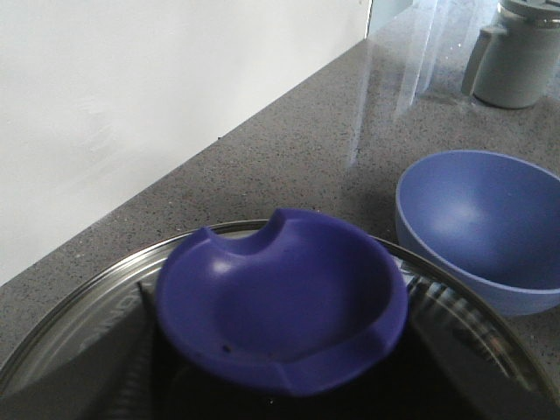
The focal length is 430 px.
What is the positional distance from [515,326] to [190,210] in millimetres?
290

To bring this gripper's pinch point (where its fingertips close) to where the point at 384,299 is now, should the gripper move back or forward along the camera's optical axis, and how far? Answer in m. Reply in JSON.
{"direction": "back", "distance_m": 0.019}

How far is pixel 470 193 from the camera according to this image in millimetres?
393

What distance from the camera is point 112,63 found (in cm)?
34.2

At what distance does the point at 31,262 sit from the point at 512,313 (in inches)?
14.81

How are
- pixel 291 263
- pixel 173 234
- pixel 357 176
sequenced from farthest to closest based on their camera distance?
pixel 357 176 > pixel 173 234 > pixel 291 263

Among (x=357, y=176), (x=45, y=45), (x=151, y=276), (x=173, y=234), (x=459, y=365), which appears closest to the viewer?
(x=459, y=365)

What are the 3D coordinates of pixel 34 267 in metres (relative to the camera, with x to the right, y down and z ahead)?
(-0.200, 0.061, 0.354)

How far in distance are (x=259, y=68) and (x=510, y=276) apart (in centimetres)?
34.3

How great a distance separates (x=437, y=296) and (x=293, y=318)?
103 mm

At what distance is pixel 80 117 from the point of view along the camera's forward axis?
33.9 centimetres

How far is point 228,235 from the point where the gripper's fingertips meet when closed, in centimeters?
8.5

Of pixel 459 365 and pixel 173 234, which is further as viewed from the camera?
pixel 173 234

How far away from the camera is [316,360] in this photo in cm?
8.5

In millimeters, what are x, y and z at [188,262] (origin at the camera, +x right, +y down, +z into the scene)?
(-22, 17, 102)

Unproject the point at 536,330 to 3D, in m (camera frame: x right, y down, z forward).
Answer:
(0.196, 0.105, 0.333)

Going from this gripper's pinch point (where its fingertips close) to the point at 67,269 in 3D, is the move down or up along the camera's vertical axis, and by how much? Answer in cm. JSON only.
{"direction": "down", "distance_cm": 2.9}

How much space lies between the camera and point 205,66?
43.4 centimetres

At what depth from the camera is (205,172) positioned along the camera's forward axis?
452mm

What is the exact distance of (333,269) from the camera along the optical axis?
0.348 feet

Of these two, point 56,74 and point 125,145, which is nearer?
point 56,74

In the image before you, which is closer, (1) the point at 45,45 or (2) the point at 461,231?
(1) the point at 45,45

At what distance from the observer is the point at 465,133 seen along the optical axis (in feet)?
1.716

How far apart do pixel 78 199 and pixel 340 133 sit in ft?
0.964

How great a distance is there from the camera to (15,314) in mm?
325

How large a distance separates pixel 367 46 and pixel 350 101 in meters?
0.174

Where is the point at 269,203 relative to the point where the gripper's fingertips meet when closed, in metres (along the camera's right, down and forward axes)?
(-0.011, -0.022, 0.308)
